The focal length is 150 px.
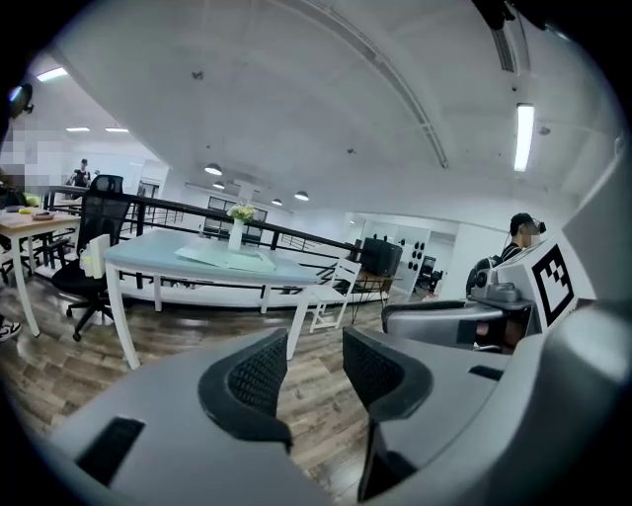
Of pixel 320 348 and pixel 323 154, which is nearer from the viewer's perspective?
pixel 320 348

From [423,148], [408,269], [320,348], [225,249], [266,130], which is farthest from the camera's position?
[408,269]

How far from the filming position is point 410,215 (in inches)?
122.16

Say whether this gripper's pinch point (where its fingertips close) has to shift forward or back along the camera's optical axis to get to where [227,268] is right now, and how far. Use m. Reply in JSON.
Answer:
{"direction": "forward", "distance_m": 0.561}

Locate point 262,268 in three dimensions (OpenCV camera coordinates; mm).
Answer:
(-291, 71, 787)

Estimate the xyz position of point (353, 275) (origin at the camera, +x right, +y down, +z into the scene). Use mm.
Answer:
(434, 231, 1689)

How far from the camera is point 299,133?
317.2 cm

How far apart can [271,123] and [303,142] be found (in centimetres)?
101.5

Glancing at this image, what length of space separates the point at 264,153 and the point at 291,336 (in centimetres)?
538.1

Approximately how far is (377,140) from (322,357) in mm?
4100

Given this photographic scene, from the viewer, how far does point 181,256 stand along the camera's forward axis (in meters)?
0.588

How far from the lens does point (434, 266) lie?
442.8cm

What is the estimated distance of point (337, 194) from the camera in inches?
188.62

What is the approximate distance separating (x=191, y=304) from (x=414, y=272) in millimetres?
5665

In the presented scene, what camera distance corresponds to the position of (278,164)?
4860 mm

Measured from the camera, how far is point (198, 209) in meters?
1.159

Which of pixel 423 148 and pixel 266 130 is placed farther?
pixel 266 130

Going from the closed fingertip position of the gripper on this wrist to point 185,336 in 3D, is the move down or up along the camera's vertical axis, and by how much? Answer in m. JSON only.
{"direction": "down", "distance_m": 0.606}

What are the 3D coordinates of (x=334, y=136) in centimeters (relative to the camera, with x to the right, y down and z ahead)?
(45.4, -287.9, 304.5)

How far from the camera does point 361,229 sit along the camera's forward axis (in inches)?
221.31

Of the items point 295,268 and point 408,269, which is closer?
point 295,268

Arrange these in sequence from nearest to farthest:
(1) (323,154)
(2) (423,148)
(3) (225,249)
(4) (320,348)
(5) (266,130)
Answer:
(3) (225,249) < (4) (320,348) < (2) (423,148) < (5) (266,130) < (1) (323,154)

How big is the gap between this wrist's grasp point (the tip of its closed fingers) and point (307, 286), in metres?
0.888

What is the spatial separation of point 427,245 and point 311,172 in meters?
4.803

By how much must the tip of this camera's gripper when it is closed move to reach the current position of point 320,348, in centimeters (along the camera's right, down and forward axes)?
(4.0, 85.1, 120.1)

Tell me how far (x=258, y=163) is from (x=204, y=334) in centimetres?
590.3

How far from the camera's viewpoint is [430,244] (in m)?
4.549
